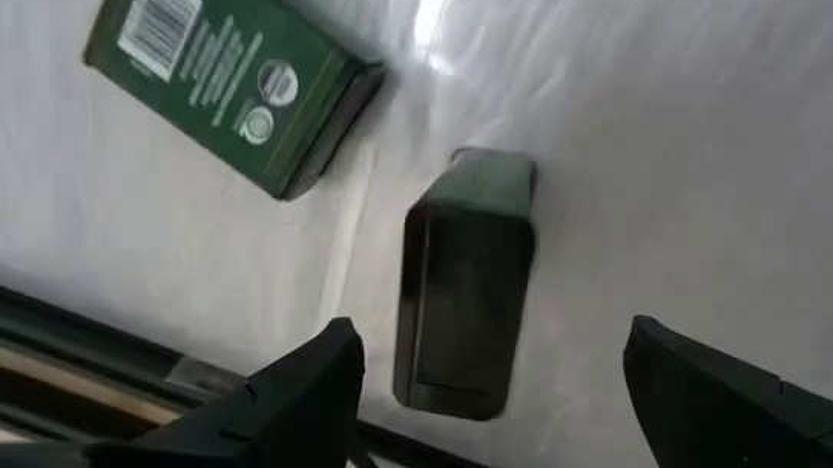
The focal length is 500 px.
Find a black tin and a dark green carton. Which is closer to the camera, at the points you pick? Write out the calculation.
Black tin: at (465, 286), depth ≈ 12.1 cm
Dark green carton: at (229, 75), depth ≈ 16.8 cm
Depths: 12.1 < 16.8
Closer: black tin
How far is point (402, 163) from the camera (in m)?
0.209
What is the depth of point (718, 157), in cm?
19.0
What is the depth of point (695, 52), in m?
0.178
